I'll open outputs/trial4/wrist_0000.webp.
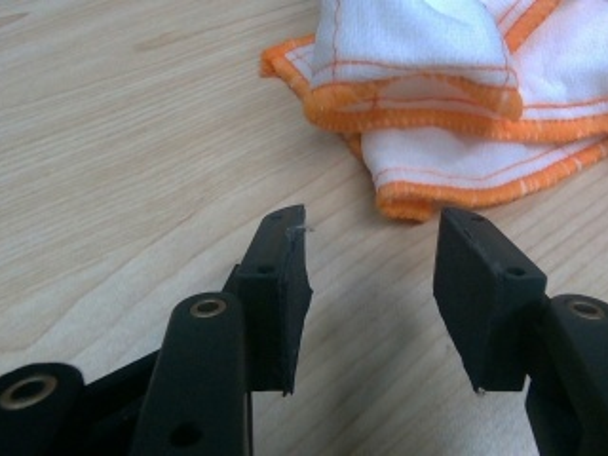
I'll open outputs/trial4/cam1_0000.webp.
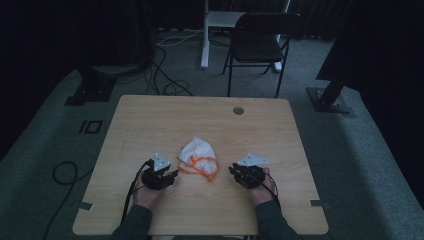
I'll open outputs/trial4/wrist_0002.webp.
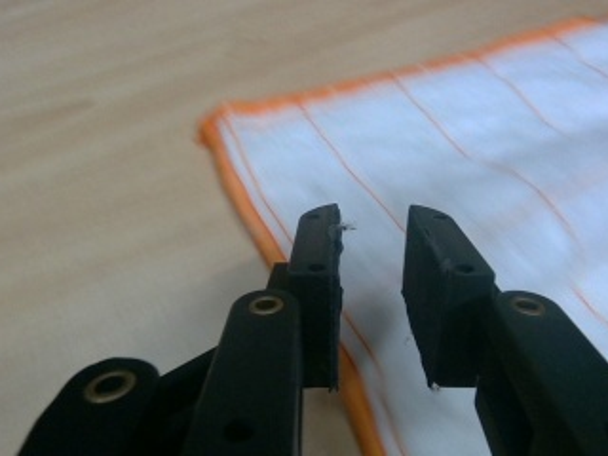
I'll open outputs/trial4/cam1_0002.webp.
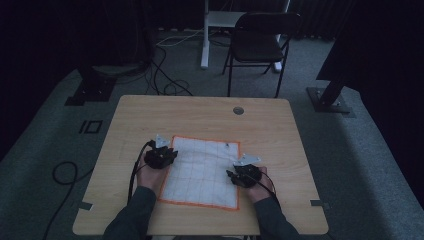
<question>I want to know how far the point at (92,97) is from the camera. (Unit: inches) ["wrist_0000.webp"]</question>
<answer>Around 6.7in.</answer>
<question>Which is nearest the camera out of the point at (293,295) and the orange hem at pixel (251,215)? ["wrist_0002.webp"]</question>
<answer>Should be the point at (293,295).</answer>
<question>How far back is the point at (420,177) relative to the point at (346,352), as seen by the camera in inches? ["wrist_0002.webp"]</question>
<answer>1.3in more distance.</answer>
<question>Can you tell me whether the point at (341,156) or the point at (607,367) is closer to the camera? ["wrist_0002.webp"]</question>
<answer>The point at (607,367) is nearer.</answer>
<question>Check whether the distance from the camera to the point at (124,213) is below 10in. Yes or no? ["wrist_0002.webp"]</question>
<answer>Yes.</answer>
